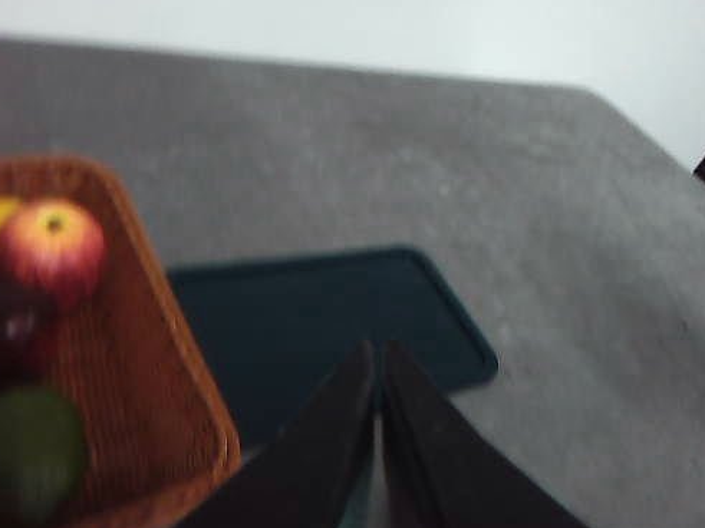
Query: To hide the avocado, which half of the photo should you cover, the left or right?
Result: Left.
Query: Were the photo reflected across its horizontal midline, where would the avocado end up, right or left?
Result: Left.
Query: If the image were flipped top to bottom before planning, on which side, left or right, would the woven wicker basket near (129, 366) appear?
Result: Left.
